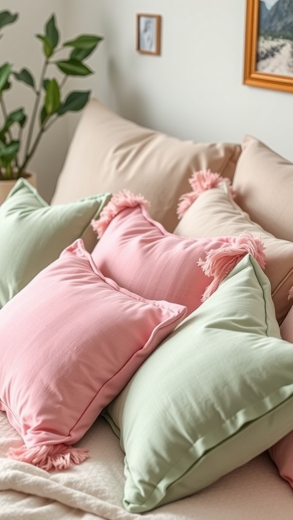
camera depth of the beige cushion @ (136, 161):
3.55m
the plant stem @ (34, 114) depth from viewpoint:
4.32m
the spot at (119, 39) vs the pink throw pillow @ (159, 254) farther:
the spot at (119, 39)
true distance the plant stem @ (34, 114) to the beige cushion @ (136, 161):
0.91m
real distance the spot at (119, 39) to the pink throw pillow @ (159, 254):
1.50m
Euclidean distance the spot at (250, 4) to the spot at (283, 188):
0.73m
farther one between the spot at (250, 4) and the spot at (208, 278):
the spot at (250, 4)
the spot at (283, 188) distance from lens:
3.10m
